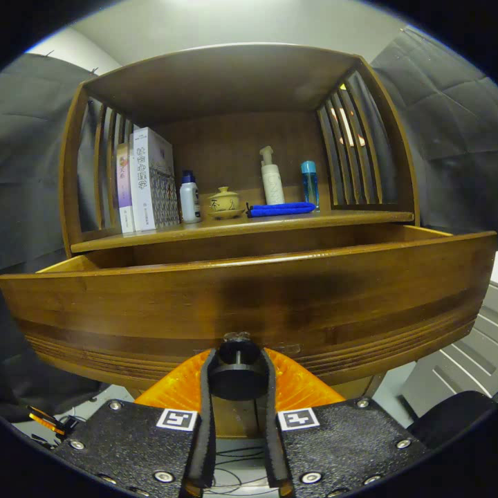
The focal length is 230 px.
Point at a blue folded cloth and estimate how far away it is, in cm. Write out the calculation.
Pixel: (281, 209)
Edges: (248, 212), (315, 207)
Apparent span = √((315 - 248)² + (212 - 207)²) = 67 px
Physical span ≈ 13.9 cm
Depth = focal length · physical span / apparent span = 230 · 13.9 / 67 = 47.7 cm
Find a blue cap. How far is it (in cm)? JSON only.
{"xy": [189, 177], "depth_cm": 47.3}
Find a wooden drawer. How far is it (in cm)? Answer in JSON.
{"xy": [245, 303], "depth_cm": 14.3}
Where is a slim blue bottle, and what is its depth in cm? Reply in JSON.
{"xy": [309, 184], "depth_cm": 49.3}
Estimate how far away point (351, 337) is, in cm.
15.0
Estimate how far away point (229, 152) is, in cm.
56.9
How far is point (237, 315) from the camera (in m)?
0.146
